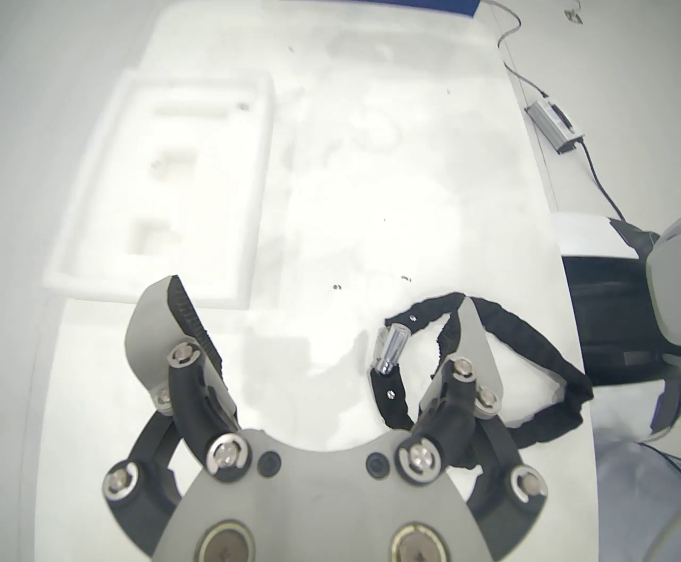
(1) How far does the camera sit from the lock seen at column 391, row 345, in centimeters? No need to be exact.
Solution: 24 cm.
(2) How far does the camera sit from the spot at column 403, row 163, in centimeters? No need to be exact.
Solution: 34 cm.
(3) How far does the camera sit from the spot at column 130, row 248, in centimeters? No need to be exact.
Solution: 26 cm.
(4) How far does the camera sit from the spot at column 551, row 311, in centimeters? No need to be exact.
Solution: 29 cm.
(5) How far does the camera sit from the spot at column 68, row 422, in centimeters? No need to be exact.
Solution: 24 cm.
